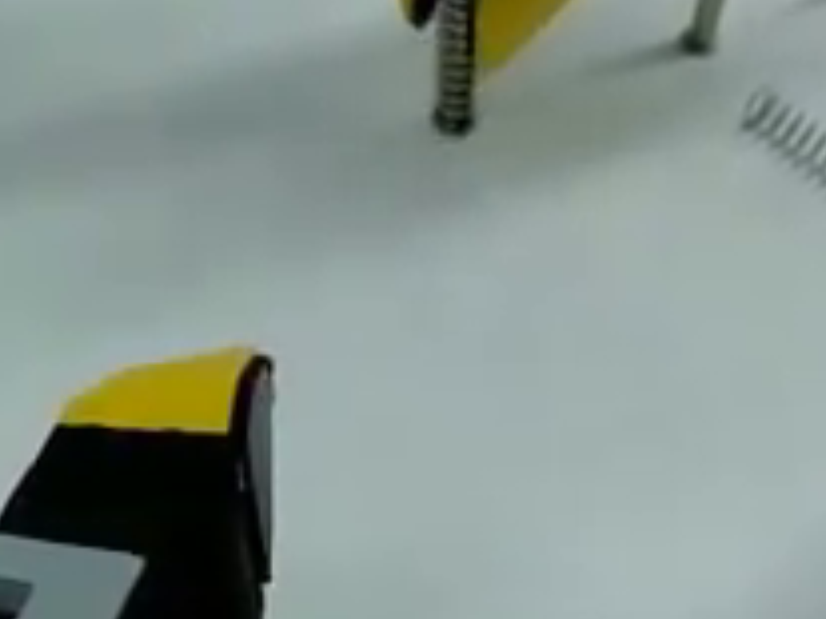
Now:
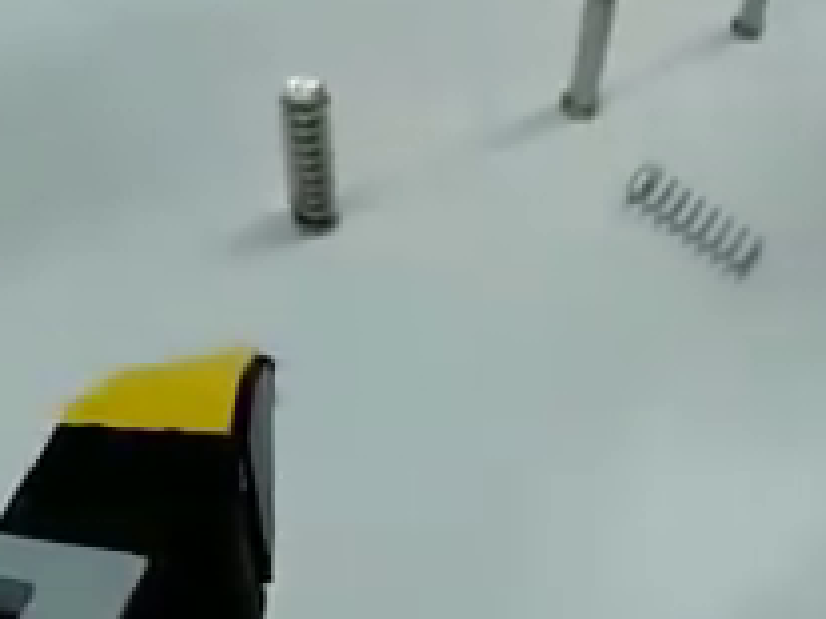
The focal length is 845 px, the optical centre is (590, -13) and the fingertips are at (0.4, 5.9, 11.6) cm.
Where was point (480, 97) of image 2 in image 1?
[606, 29]
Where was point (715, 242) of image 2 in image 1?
[823, 166]
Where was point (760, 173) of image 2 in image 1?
out of view
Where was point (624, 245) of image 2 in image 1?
[735, 168]
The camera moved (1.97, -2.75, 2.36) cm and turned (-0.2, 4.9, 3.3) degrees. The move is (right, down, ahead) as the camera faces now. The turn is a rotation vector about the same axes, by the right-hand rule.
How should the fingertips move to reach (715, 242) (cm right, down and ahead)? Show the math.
Same point in image 1: (823, 166)
Lens distortion: small
Without the rotation = (823, 166) rotated by (0.2, -4.9, -3.3) degrees = (756, 148)
Shift in y = 148 - 242 = -94 px
Pixels from centre = 148 - (-13) = 161 px
Depth = (focal length * move down - pixels from centre * move ahead) / shift = (845 * (-2.75) - 161 * 2.36) / (-94) = (-2323.75 - 379.96) / (-94) = -2703.71 / (-94) = 28.8 cm
Right of the camera ≈ 4.4 cm
Down from the camera ≈ 9.0 cm
From the fingertips = (right, down, depth) - fingertips = (4.4, 9.0, 28.8) - (0.4, 5.9, 11.6) = (4.0, 3.1, 17.2) cm
If I closed now, would that point be between the fingertips? no
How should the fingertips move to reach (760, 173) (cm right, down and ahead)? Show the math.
Same point in image 1: out of view, so can't triangulate
Estimated depth ≈ 31.8 cm
Right of the camera ≈ 6.6 cm
Down from the camera ≈ 7.2 cm
From the fingertips = (right, down, depth) - fingertips = (6.6, 7.2, 31.8) - (0.4, 5.9, 11.6) = (6.2, 1.3, 20.2) cm
If I closed now, would that point be between the fingertips? no
